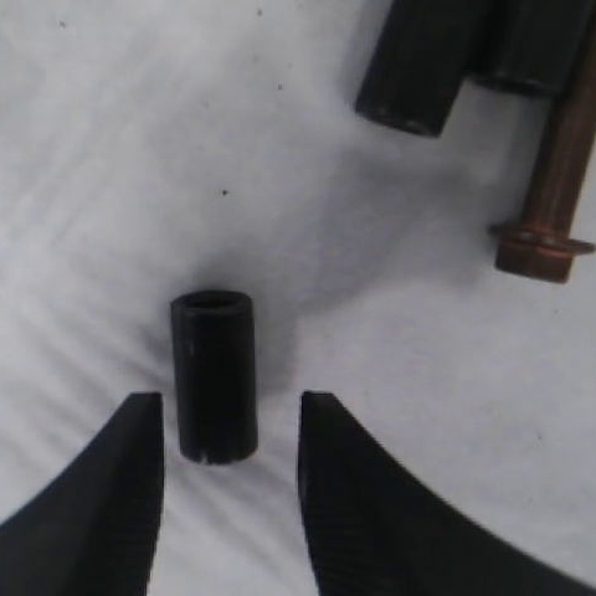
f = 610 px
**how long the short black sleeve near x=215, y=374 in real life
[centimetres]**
3.7 cm

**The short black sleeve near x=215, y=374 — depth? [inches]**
4.9 in

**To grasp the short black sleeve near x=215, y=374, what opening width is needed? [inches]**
0.7 in

